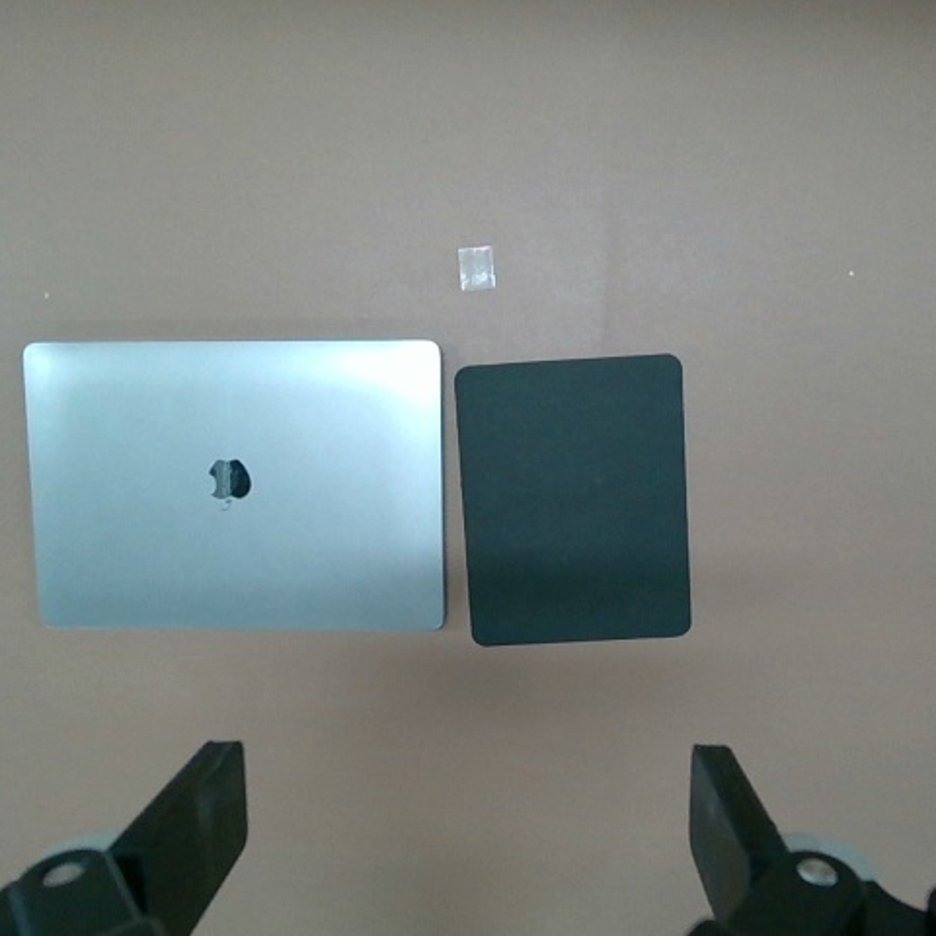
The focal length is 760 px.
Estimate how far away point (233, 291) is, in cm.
54.3
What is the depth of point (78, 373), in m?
0.546
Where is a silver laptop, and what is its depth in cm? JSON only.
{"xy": [234, 486], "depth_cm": 54.9}
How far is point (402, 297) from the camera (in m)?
0.541
